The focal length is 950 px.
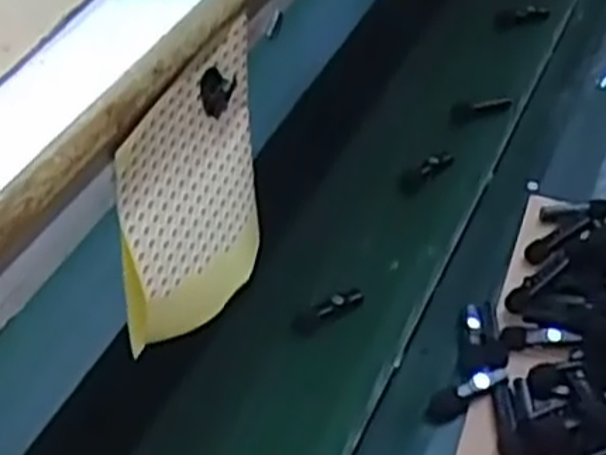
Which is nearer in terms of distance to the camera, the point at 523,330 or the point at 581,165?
the point at 523,330

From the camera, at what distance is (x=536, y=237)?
33.98 inches

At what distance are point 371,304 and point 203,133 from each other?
0.480 meters

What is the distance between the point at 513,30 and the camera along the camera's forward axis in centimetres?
114.6

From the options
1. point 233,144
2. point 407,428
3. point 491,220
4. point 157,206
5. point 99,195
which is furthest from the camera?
point 491,220

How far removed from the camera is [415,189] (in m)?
0.928

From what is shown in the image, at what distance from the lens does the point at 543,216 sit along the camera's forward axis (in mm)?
884

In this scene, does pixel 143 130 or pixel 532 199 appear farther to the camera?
pixel 532 199

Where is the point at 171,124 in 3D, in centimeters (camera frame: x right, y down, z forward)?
(-5.0, -3.9, 35.6)

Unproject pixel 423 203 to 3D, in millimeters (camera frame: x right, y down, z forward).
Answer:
(118, -24, 926)

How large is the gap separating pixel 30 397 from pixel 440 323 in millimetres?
358

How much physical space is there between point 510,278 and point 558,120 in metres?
0.271

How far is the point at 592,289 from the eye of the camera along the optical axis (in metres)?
0.798

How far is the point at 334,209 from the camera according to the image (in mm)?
873

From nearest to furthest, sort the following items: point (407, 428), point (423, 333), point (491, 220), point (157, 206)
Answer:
point (157, 206), point (407, 428), point (423, 333), point (491, 220)

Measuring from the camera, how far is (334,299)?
0.830 metres

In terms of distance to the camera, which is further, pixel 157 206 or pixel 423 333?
pixel 423 333

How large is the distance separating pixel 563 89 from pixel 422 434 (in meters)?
0.488

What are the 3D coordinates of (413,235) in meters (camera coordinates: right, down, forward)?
(0.105, 0.008, 0.899)

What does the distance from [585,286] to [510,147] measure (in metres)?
0.193

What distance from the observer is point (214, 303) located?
1.383ft

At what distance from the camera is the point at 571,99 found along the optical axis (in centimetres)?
105.1

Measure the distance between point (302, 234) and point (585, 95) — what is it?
39.7 centimetres
